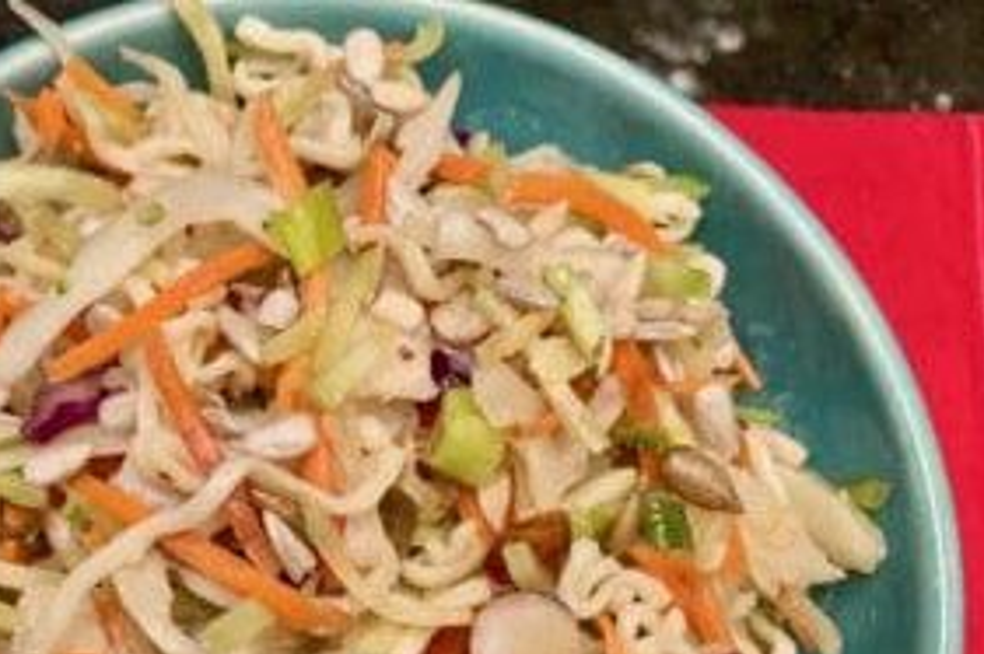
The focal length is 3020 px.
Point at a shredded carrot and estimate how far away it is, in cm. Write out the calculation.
Location: (218, 564)
Edge pixels: (75, 480), (337, 631)
Span in the image = √((337 - 75)² + (631 - 480)²) = 302 px
Actual span ≈ 4.6 cm
Distance = focal length · actual span / span in the image = 3020 · 4.6 / 302 = 46.0 cm
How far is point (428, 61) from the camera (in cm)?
53.7
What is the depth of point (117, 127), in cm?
51.0
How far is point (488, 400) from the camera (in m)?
0.476
